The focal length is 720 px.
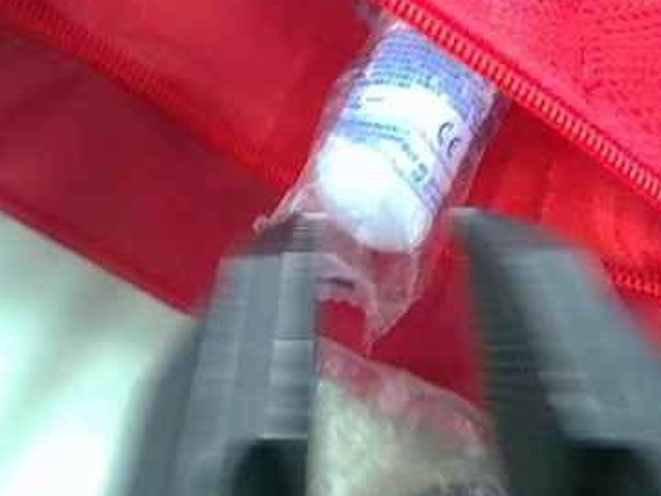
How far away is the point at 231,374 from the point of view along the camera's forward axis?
63 millimetres

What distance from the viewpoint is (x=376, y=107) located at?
0.115 meters

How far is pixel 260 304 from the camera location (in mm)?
70

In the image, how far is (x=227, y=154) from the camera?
0.508ft

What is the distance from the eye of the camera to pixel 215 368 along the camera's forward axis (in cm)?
6.4

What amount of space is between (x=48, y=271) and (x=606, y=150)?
0.108 metres

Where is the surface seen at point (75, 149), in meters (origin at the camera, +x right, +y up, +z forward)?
(-0.056, 0.022, 0.153)

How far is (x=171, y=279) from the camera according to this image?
0.145 metres

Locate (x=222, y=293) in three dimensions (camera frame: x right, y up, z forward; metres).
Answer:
(-0.011, -0.004, 0.072)

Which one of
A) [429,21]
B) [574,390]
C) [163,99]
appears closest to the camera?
[574,390]

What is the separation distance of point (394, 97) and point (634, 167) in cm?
3.9

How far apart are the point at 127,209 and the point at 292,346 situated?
95 mm

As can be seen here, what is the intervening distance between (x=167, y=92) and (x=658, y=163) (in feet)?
0.327

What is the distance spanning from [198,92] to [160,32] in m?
0.017

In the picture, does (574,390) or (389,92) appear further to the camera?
(389,92)

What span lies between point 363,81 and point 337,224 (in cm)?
2.6

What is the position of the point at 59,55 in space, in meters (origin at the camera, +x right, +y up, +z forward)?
(-0.063, 0.044, 0.160)

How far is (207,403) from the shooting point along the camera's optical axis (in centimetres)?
6.1

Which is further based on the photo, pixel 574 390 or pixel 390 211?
pixel 390 211

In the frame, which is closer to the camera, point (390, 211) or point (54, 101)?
point (390, 211)

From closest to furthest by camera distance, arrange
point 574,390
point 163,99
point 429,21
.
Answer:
1. point 574,390
2. point 429,21
3. point 163,99

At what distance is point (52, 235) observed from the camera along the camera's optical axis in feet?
0.482

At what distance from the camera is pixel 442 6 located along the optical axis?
0.114 meters
